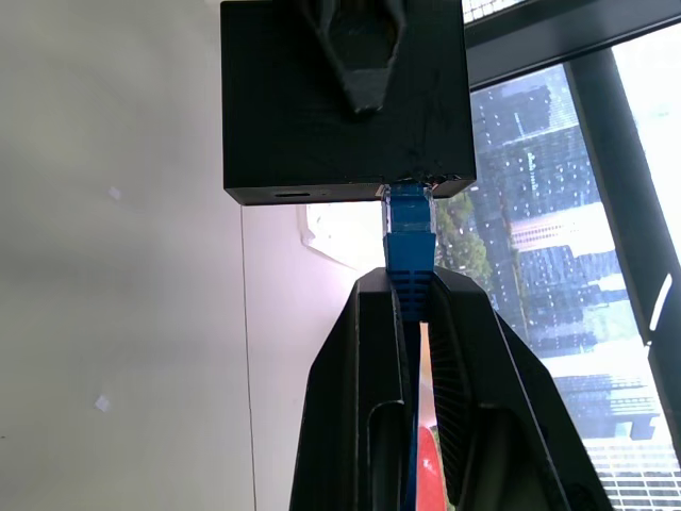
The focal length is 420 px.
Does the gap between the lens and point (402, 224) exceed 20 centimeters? No.
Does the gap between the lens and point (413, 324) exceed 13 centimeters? No.
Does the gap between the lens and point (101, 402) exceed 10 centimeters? Yes.
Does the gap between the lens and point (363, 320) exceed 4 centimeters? Yes.
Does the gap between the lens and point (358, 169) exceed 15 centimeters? No.
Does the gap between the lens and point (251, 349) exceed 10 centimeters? Yes.
